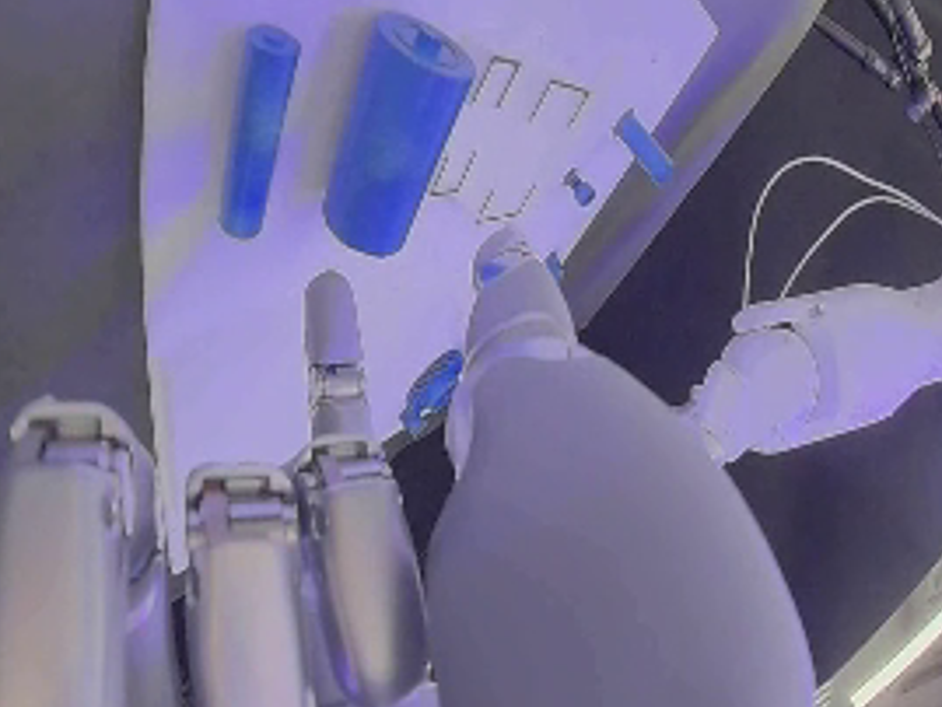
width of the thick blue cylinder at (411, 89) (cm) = 2.9
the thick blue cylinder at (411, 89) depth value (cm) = 12.1
